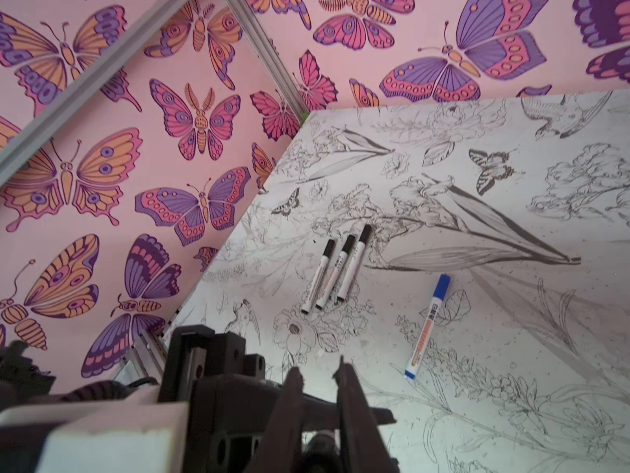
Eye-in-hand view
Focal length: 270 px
As far as I can tell, the spot at (388, 28) is 50.7 centimetres from the camera.
The camera's distance to the blue-capped pen at (427, 325) comes out to 34.8 centimetres.
The spot at (142, 118) sits 57.0 centimetres from the camera.
The table at (541, 409) sits 27.0 centimetres from the camera.
The table at (541, 409) and the blue-capped pen at (427, 325) are 12.7 centimetres apart.
Of the spot at (121, 140) and the spot at (337, 108), the one sitting further away is the spot at (337, 108).
From the camera's viewpoint, the closer of the spot at (220, 56) and the spot at (318, 430) is the spot at (318, 430).
The 3D distance between the spot at (220, 56) and the spot at (179, 86) comes to 13.1 centimetres.
